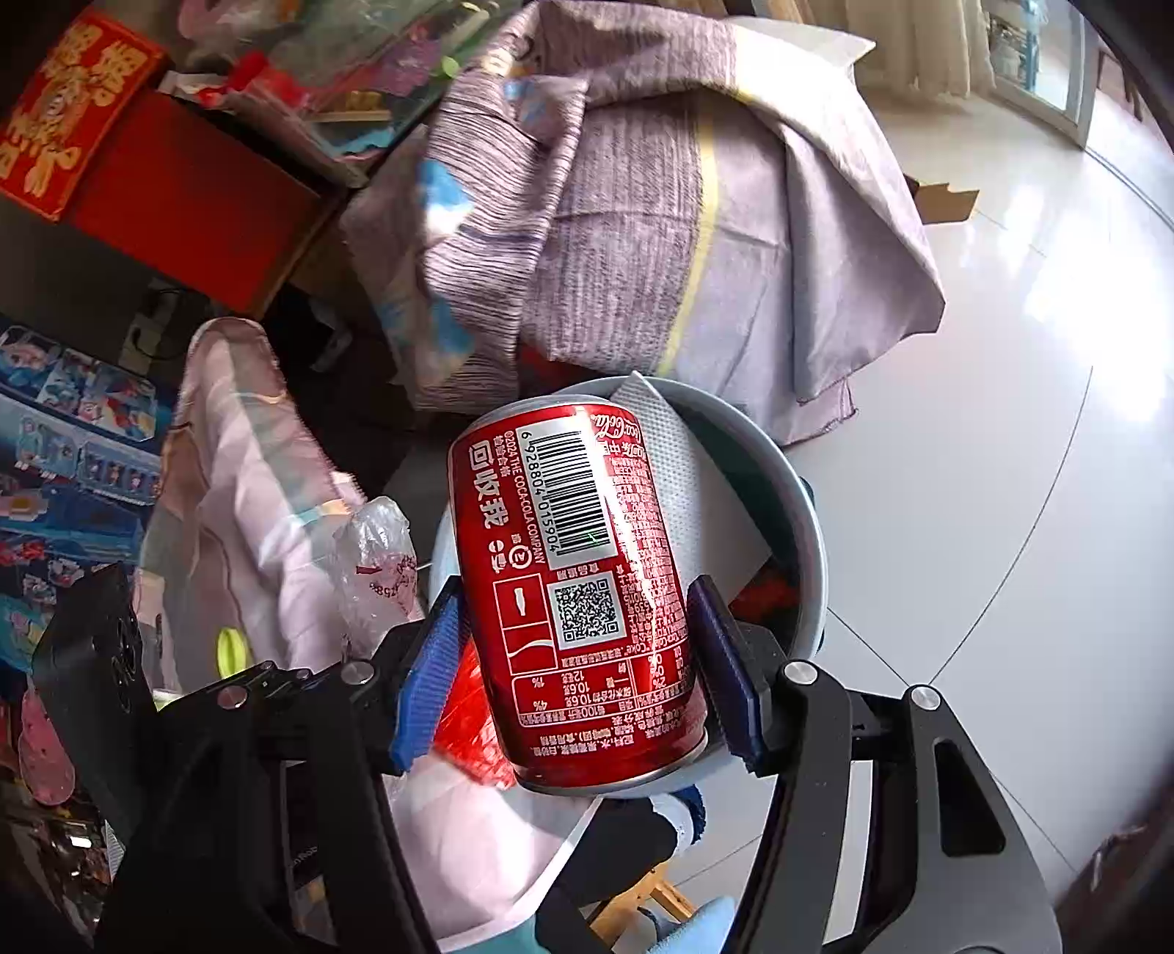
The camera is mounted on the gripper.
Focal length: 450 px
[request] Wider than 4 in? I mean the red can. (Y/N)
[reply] N
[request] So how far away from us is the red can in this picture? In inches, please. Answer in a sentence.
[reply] The camera sees the red can at a depth of 4 in.
